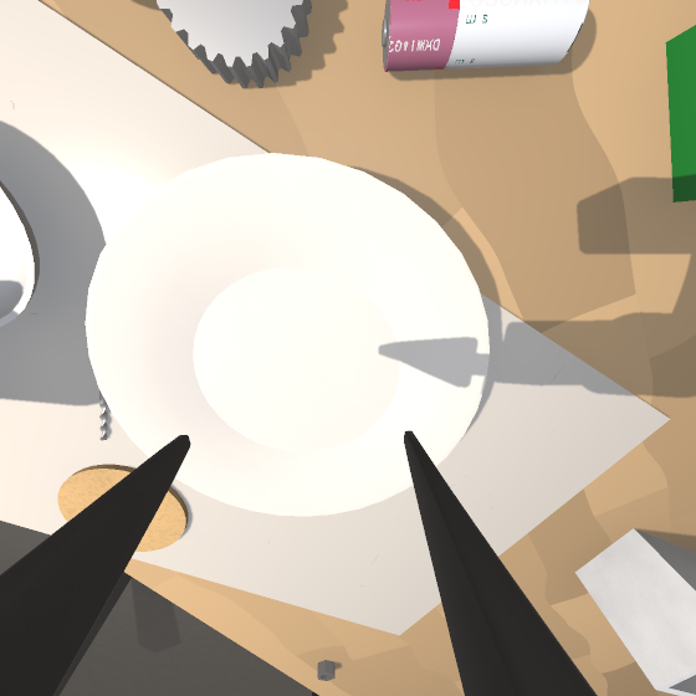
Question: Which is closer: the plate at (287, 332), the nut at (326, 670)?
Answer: The plate is nearer the lens.

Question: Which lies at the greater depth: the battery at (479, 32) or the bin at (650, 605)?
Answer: The bin is further away.

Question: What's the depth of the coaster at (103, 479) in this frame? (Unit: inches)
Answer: Approximately 7.7 inches.

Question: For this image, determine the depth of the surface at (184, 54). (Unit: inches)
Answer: Looks like 4.5 inches.

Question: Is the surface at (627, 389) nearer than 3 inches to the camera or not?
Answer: No

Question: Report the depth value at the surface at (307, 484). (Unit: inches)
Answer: 7.5 inches.

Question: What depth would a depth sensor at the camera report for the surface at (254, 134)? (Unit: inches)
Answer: 4.9 inches.

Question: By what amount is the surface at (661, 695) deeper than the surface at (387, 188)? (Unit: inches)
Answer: My estimate is 10.4 inches.

